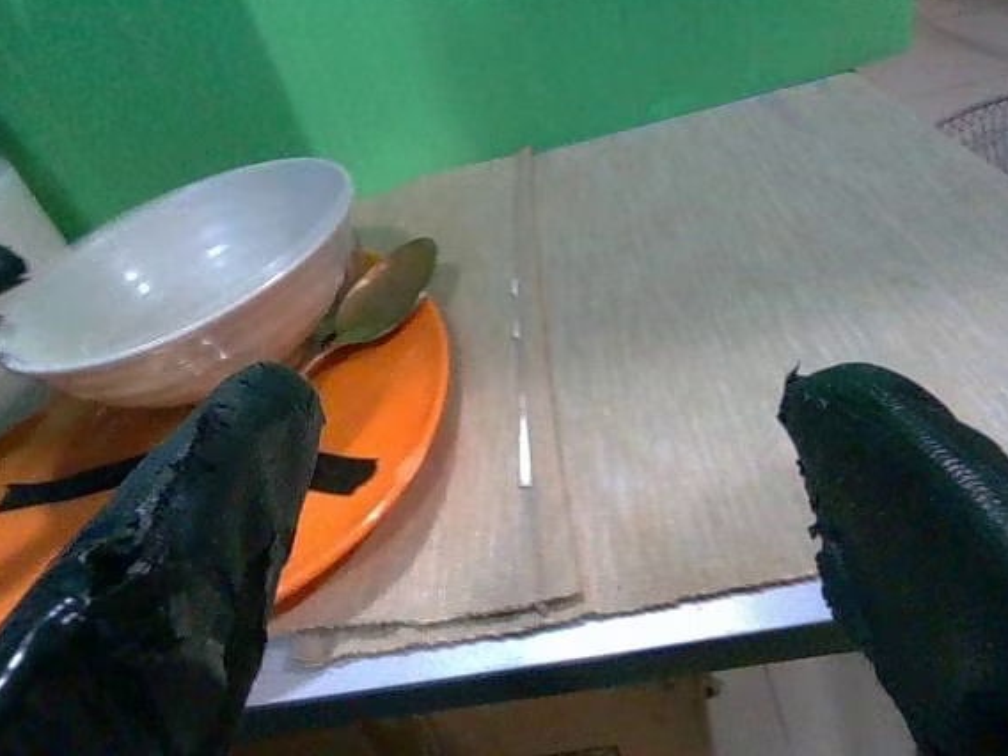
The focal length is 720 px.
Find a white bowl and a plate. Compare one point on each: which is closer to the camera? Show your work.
White bowl: at (206, 284), depth ≈ 36.1 cm
Plate: at (384, 393), depth ≈ 28.5 cm
Comparison: 28.5 < 36.1
Closer: plate
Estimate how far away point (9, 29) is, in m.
0.44
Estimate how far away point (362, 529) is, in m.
0.22
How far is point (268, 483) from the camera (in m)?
0.08
